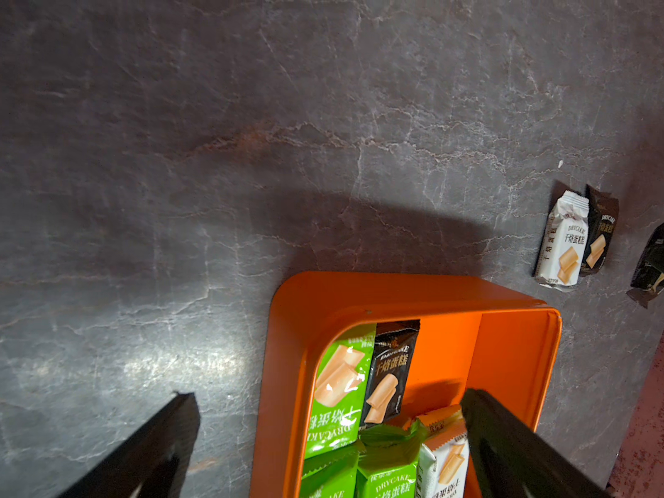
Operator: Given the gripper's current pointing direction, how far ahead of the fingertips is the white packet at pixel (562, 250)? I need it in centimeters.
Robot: Roughly 16.4 centimeters.
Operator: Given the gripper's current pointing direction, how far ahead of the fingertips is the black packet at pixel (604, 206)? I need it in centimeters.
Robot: Roughly 20.6 centimeters.
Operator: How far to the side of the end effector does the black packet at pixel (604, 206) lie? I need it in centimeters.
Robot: Right by 27.5 centimeters.
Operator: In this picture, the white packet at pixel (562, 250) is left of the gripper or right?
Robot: Right.
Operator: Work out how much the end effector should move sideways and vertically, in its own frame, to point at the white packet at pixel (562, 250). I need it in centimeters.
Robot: Right by 21.2 centimeters, down by 2.9 centimeters.
